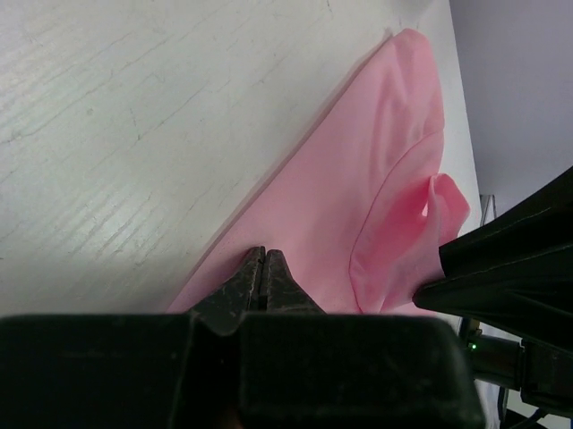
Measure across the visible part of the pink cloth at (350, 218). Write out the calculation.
True size: about 9.0 cm
Edges: (286, 164), (425, 280)
Size in pixels = sqrt((425 - 286)^2 + (280 - 164)^2) = 181 px
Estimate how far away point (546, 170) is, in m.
0.550
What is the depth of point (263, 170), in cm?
15.5
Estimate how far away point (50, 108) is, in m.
0.090
